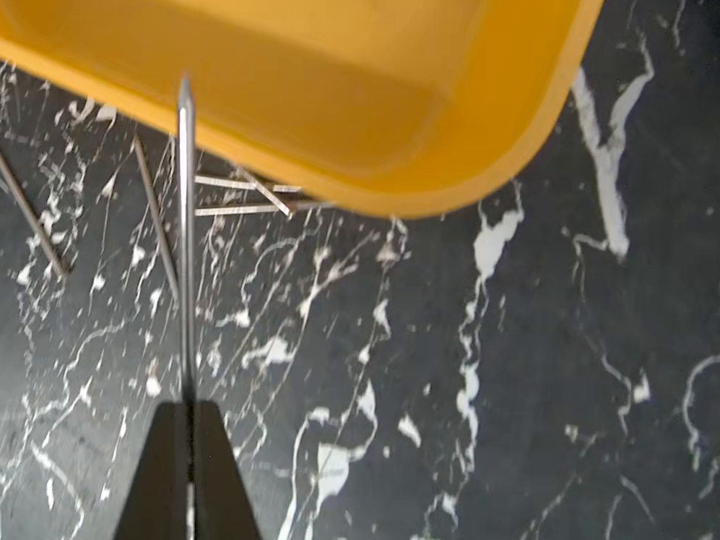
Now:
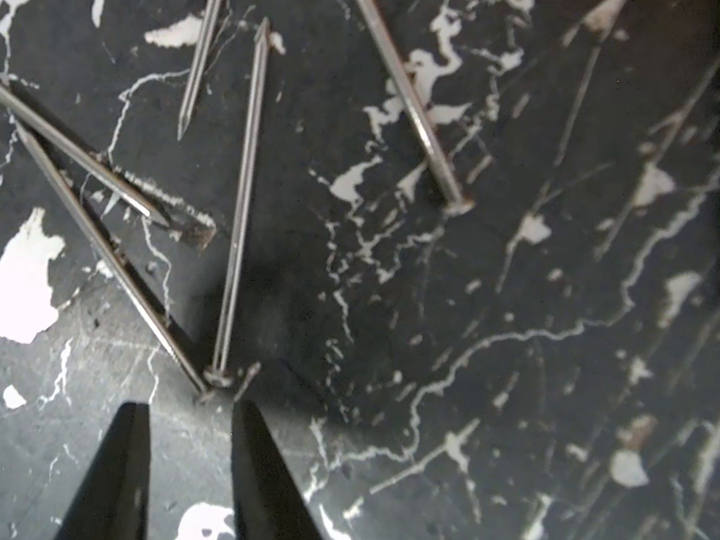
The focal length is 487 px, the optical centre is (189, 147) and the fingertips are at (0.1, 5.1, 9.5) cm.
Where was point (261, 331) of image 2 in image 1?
out of view
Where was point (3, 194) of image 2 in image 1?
out of view
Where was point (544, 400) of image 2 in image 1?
[115, 361]
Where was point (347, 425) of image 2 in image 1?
[38, 394]
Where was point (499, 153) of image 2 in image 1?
[80, 251]
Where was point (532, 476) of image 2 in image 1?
[117, 401]
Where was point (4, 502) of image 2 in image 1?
out of view
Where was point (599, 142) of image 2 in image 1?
[115, 241]
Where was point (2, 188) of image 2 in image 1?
out of view
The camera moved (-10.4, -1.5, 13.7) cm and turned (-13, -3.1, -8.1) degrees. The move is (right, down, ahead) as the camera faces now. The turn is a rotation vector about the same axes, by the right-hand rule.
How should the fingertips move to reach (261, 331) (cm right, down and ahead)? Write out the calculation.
Match in image 1: out of view, so can't triangulate
Depth by eye ≈ 11.1 cm
Right of the camera ≈ 1.6 cm
Down from the camera ≈ 3.9 cm
Offset = (right, down, depth) - fingertips = (1.6, 3.9, 11.1) - (0.1, 5.1, 9.5) = (1.5, -1.2, 1.6) cm
Between the fingers? no
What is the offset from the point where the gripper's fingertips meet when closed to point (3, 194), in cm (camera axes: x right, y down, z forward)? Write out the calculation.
Match in image 1: out of view, so can't triangulate
Depth by eye ≈ 12.2 cm
Right of the camera = (x - centre x) · depth / focal length = (3 - 189) · 12.2 / 487 = -4.7 cm
Down from the camera = (y - centre y) · depth / focal length = (194 - 147) · 12.2 / 487 = 1.2 cm
Offset = (right, down, depth) - fingertips = (-4.7, 1.2, 12.2) - (0.1, 5.1, 9.5) = (-4.8, -3.9, 2.7) cm
Between the fingers? no
